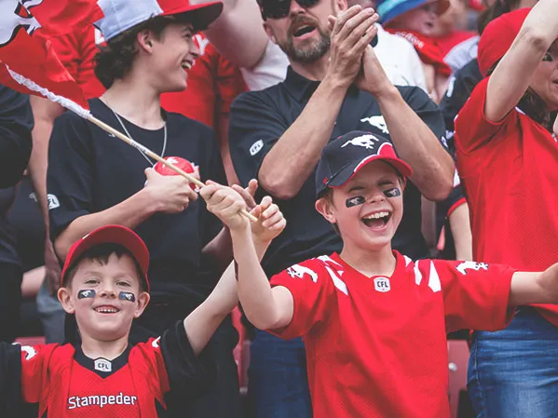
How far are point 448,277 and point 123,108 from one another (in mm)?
1954

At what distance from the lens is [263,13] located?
8.67 metres

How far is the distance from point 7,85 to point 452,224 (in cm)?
264

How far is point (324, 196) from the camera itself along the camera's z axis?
720 cm

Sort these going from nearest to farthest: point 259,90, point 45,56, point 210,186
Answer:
point 210,186 < point 45,56 < point 259,90

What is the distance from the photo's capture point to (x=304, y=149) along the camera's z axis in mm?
7617

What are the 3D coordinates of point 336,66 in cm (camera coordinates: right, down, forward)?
(21, -53, 770)

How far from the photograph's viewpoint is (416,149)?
298 inches

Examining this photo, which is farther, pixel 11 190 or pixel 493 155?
pixel 11 190

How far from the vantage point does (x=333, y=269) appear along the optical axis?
6852 millimetres

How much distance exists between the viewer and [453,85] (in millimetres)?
9524

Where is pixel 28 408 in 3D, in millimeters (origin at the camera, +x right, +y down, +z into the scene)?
(-837, 666, 6929)

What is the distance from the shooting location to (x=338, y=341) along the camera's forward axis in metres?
6.59

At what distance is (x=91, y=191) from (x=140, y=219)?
44 cm

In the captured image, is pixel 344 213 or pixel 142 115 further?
pixel 142 115

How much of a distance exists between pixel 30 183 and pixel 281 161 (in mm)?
3149

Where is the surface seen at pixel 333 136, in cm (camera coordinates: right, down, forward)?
(21, -28, 809)

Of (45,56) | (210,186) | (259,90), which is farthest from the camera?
(259,90)

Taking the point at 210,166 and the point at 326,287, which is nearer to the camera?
the point at 326,287

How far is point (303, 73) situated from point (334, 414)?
241cm

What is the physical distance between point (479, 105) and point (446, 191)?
619 mm

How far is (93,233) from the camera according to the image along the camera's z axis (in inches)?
282

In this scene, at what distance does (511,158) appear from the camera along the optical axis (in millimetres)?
7289
